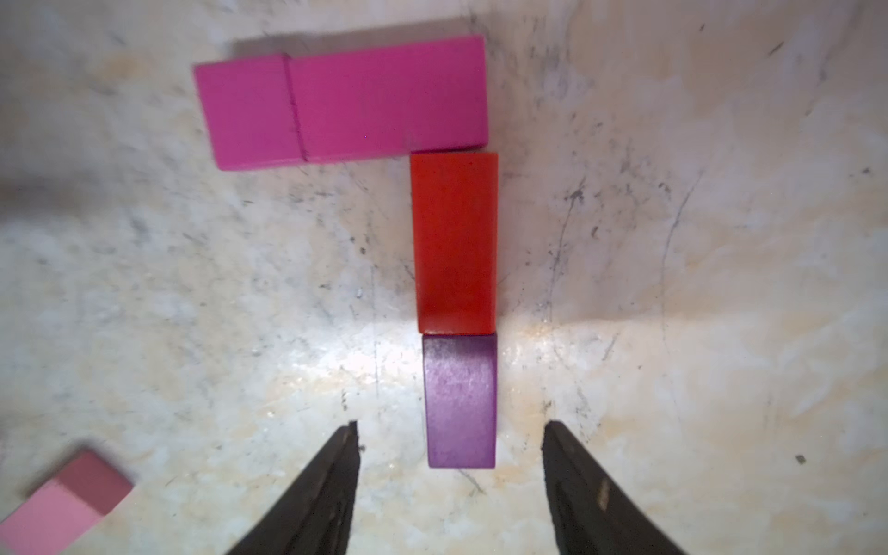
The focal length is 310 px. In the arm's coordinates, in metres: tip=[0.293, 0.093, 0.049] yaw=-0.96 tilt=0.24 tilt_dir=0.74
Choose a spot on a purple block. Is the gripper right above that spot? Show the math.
Purple block: pixel (458, 357)
Going straight down, the gripper lands at: (449, 389)
Gap right in the image ~ 0.003 m
Gap up in the image ~ 0.014 m
Image right, in the arm's axes = (cos(yaw), sin(yaw)) = (cos(-0.96), sin(-0.96)) = (0.574, -0.819)
Image up, in the arm's axes = (-sin(yaw), cos(yaw)) = (0.819, 0.574)
Move = gap right * image right + gap up * image up = 0.003 * (0.574, -0.819) + 0.014 * (0.819, 0.574) = (0.013, 0.006) m
Target = tip + move = (0.293, 0.093) + (0.013, 0.006) = (0.306, 0.099) m
Distance to move = sqrt(0.013**2 + 0.006**2) = 0.014 m
Lined up (within 0.02 m)? 0.014 < 0.02, so yes
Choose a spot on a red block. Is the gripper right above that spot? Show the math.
Red block: pixel (454, 180)
Going straight down, the gripper lands at: (449, 389)
Gap right in the image ~ 0.001 m
Gap up in the image ~ 0.076 m
Image right, in the arm's axes = (cos(yaw), sin(yaw)) = (cos(-0.96), sin(-0.96)) = (0.574, -0.819)
Image up, in the arm's axes = (-sin(yaw), cos(yaw)) = (0.819, 0.574)
Move = gap right * image right + gap up * image up = 0.001 * (0.574, -0.819) + 0.076 * (0.819, 0.574) = (0.063, 0.043) m
Target = tip + move = (0.293, 0.093) + (0.063, 0.043) = (0.356, 0.136) m
Distance to move = sqrt(0.063**2 + 0.043**2) = 0.076 m
Lined up (within 0.02 m)? 0.076 >= 0.02, so no
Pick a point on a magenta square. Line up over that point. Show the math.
Magenta square: pixel (242, 87)
Going straight down, the gripper lands at: (449, 389)
Gap right in the image ~ -0.068 m
Gap up in the image ~ 0.102 m
Image right, in the arm's axes = (cos(yaw), sin(yaw)) = (cos(-0.96), sin(-0.96)) = (0.574, -0.819)
Image up, in the arm's axes = (-sin(yaw), cos(yaw)) = (0.819, 0.574)
Move = gap right * image right + gap up * image up = -0.068 * (0.574, -0.819) + 0.102 * (0.819, 0.574) = (0.045, 0.114) m
Target = tip + move = (0.293, 0.093) + (0.045, 0.114) = (0.338, 0.207) m
Distance to move = sqrt(0.045**2 + 0.114**2) = 0.123 m
Lined up before moving (within 0.02 m)? 0.123 >= 0.02, so no
